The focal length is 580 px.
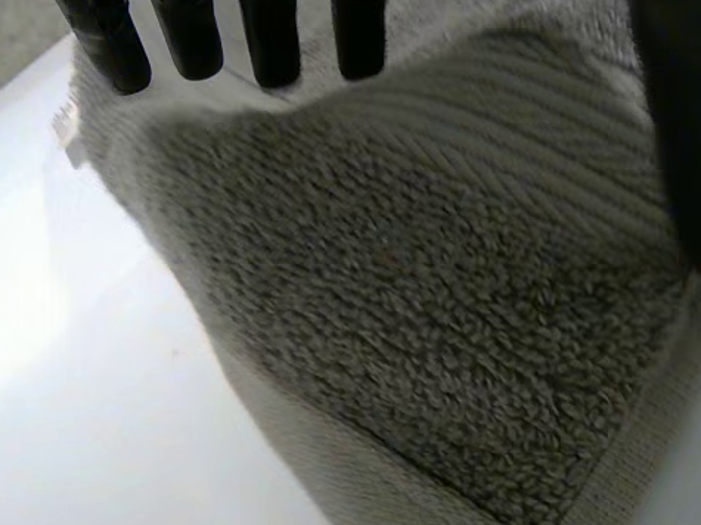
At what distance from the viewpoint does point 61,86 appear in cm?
48.7

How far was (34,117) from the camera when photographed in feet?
1.518

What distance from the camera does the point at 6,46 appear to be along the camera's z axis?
62.3 centimetres

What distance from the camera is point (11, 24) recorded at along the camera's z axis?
61.5 centimetres

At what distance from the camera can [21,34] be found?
0.624m

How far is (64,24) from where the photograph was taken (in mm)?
636
